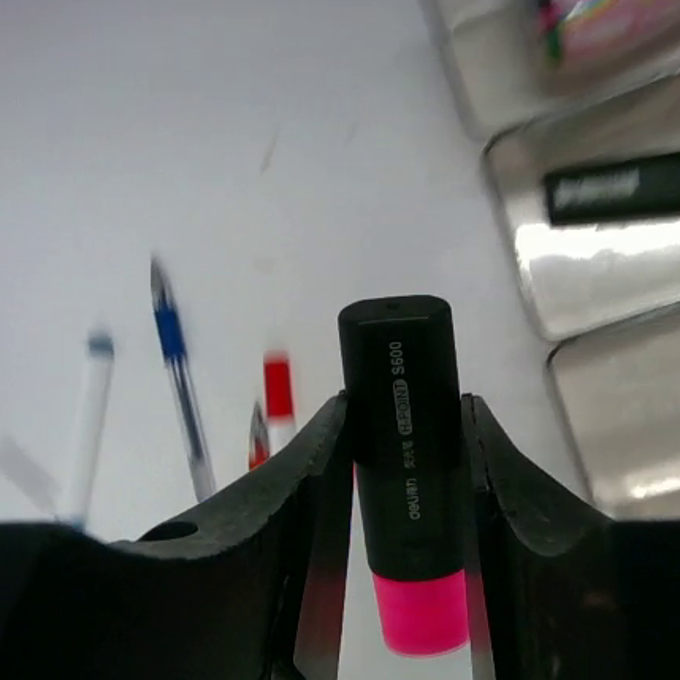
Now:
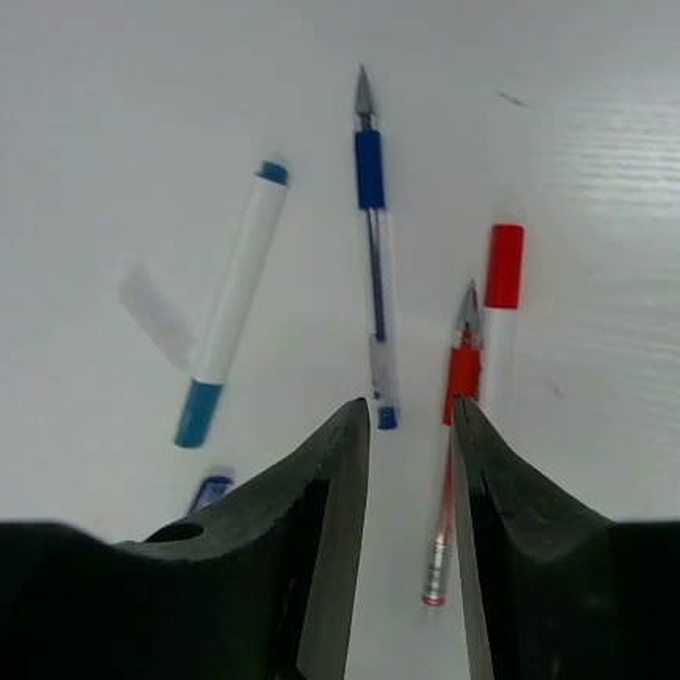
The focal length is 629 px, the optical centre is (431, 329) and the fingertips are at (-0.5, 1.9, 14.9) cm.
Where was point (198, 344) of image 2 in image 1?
[62, 491]
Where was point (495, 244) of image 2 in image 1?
[268, 374]
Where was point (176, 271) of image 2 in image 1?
[37, 436]
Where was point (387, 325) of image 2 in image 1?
[202, 444]
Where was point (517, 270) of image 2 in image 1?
[288, 388]
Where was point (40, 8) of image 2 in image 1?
out of view
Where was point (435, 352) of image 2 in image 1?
[240, 461]
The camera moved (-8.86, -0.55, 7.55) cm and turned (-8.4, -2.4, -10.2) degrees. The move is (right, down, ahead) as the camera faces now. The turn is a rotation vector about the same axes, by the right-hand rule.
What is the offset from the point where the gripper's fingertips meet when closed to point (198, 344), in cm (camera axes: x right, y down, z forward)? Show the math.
In image 1: (62, 491)
Lens distortion: small
Without the rotation = (62, 491) rotated by (8.4, 2.4, 10.2) degrees = (89, 331)
Parallax in x = 89 - 198 = -109 px
Pixels from centre = 89 - 431 = -342 px
Depth = (focal length * move right - pixels from centre * move ahead) / parallax = (629 * (-8.86) - (-342) * 7.55) / (-109) = (-5572.94 - (-2582.1)) / (-109) = -2990.84 / (-109) = 27.4 cm
Right of the camera = (x - centre x) * depth / focal length = (198 - 431) * 27.4 / 629 = -10.1 cm
Down from the camera = (y - centre y) * depth / focal length = (344 - 329) * 27.4 / 629 = 0.7 cm
From the fingertips = (right, down, depth) - fingertips = (-10.1, 0.7, 27.4) - (-0.5, 1.9, 14.9) = (-9.6, -1.2, 12.5) cm
If I closed now, would that point be between the fingertips? no
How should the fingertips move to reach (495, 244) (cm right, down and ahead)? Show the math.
In image 1: (268, 374)
Lens distortion: small
Without the rotation = (268, 374) rotated by (8.4, 2.4, 10.2) degrees = (298, 255)
Parallax in x = 298 - 495 = -197 px
Pixels from centre = 298 - 431 = -133 px
Depth = (focal length * move right - pixels from centre * move ahead) / parallax = (629 * (-8.86) - (-133) * 7.55) / (-197) = (-5572.94 - (-1004.15)) / (-197) = -4568.79 / (-197) = 23.2 cm
Right of the camera = (x - centre x) * depth / focal length = (495 - 431) * 23.2 / 629 = 2.4 cm
Down from the camera = (y - centre y) * depth / focal length = (244 - 329) * 23.2 / 629 = -3.1 cm
From the fingertips = (right, down, depth) - fingertips = (2.4, -3.1, 23.2) - (-0.5, 1.9, 14.9) = (2.9, -5.0, 8.3) cm
If I closed now, would that point be between the fingertips? no
